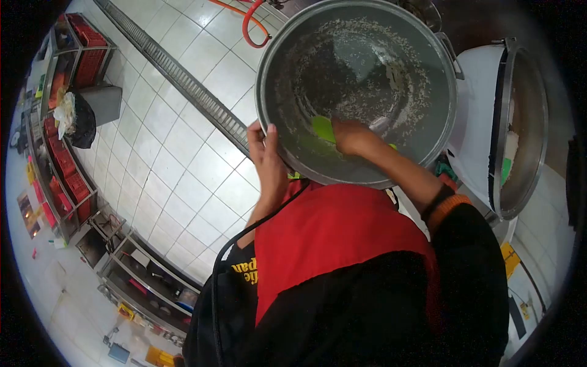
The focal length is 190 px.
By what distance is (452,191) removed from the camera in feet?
0.763

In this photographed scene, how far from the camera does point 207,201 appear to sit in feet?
4.750

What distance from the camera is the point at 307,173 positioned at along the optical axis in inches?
13.32

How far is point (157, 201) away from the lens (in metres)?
1.480

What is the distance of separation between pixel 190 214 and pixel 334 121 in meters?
1.614

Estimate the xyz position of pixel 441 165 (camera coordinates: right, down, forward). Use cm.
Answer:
(55.5, -6.7, 54.1)

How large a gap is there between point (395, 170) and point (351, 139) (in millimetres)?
90

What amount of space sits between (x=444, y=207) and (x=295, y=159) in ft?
0.867

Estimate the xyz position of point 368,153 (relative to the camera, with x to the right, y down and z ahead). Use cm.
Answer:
(12.3, -4.8, 28.9)

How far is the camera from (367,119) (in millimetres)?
514

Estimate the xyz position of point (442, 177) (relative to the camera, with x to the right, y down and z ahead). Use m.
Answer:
(0.570, -0.024, 0.553)

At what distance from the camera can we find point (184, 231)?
1.616m

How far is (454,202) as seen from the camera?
196 millimetres

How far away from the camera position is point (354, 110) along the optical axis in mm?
507

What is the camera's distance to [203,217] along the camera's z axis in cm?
153.1
